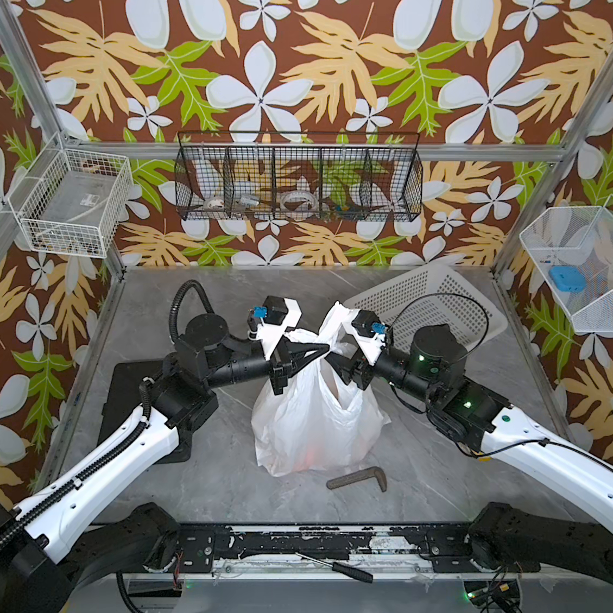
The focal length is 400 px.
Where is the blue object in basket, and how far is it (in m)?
(567, 278), 0.841 m
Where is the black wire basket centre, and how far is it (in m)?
(248, 175), 1.009 m
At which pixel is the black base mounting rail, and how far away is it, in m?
(449, 540), 0.776 m
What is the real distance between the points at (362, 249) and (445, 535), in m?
0.767
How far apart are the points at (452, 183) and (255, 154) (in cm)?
51.6
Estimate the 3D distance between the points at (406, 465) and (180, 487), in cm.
48.4
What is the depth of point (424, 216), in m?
1.125
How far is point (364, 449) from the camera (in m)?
0.822
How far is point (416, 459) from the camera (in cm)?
86.8
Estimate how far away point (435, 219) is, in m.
1.127
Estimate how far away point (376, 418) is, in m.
0.755
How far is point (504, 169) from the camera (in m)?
1.006
